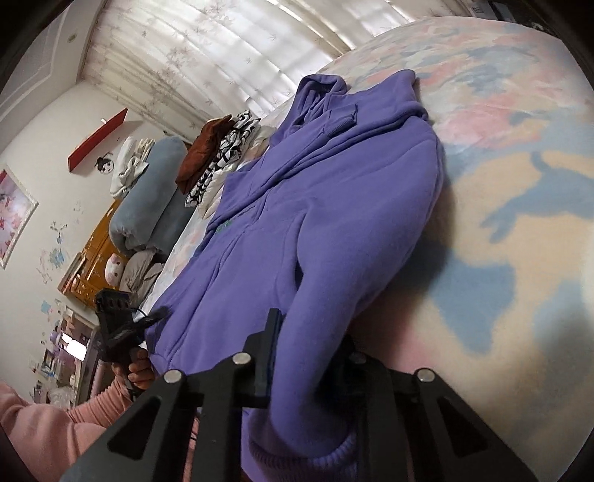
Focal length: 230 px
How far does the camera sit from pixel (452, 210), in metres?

That's 0.118 metres.

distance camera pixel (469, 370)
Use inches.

I'd say 2.6 inches.

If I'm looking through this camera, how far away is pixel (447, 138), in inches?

It's 6.1 inches away.

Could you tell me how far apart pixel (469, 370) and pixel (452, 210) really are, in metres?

It comes to 0.096 metres.

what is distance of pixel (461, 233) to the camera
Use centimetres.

About 10.5 centimetres.

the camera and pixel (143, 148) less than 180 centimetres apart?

Yes.

